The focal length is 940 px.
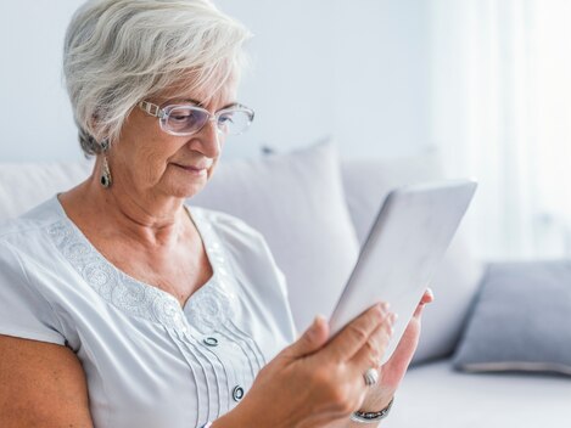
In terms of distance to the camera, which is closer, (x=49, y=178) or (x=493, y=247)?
(x=49, y=178)

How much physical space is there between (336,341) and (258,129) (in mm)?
1473

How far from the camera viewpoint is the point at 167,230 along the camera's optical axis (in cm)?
151

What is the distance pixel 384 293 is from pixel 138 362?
0.40 metres

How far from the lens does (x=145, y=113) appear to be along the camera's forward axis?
1386 millimetres

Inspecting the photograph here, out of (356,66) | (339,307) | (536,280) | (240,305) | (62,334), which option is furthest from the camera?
(356,66)

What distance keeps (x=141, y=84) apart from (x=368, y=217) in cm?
106

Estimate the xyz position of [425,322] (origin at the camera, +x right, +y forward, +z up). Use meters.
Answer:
(0.33, 2.22, -0.26)

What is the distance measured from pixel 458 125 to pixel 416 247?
197cm

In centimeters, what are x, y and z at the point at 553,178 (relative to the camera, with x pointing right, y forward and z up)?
(81, 284, 11)

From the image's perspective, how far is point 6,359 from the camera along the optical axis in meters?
1.20

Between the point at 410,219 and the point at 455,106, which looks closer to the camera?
the point at 410,219

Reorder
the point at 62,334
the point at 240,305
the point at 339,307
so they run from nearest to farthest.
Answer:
1. the point at 339,307
2. the point at 62,334
3. the point at 240,305

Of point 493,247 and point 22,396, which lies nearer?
point 22,396

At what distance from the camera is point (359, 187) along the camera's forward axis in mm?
2345

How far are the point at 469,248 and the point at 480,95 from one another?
72 cm

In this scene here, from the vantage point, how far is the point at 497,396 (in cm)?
193

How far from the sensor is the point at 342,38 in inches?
109

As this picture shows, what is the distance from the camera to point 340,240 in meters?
2.11

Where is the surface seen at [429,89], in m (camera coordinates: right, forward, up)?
(0.47, 3.06, 0.41)

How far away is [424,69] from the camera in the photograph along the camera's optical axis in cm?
305

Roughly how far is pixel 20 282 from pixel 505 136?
1.97 metres

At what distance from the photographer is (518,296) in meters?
2.21
